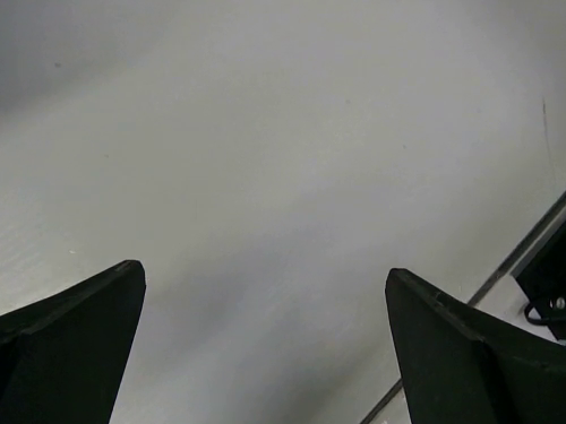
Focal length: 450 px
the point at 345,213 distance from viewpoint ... 0.349 m
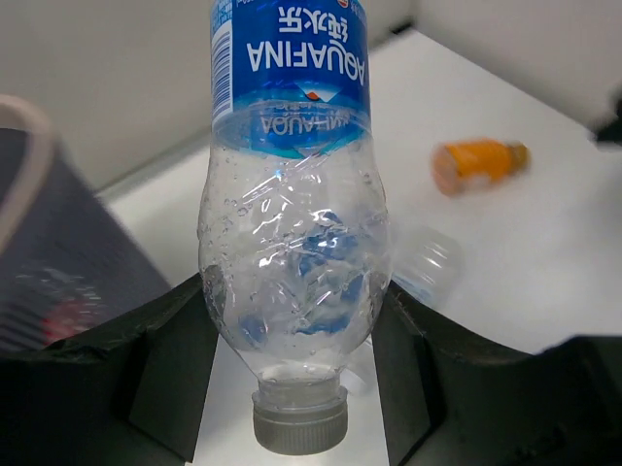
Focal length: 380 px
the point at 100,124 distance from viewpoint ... 0.540 m
